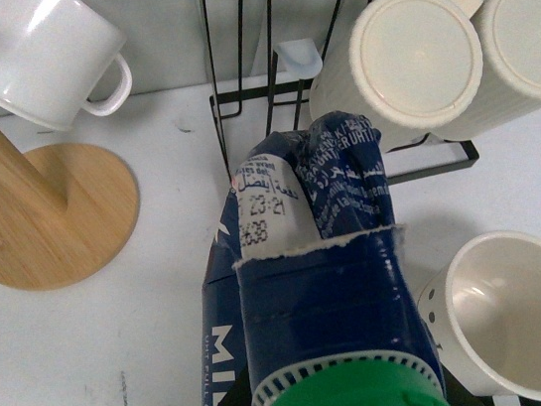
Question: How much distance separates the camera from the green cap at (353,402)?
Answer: 0.048 m

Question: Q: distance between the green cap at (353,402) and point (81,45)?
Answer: 0.227 m

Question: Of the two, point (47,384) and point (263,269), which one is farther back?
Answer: point (47,384)

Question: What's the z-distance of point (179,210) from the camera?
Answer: 0.333 m

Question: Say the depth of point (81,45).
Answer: 0.214 m

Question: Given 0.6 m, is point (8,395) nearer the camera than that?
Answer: yes

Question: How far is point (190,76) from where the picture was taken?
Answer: 0.375 m

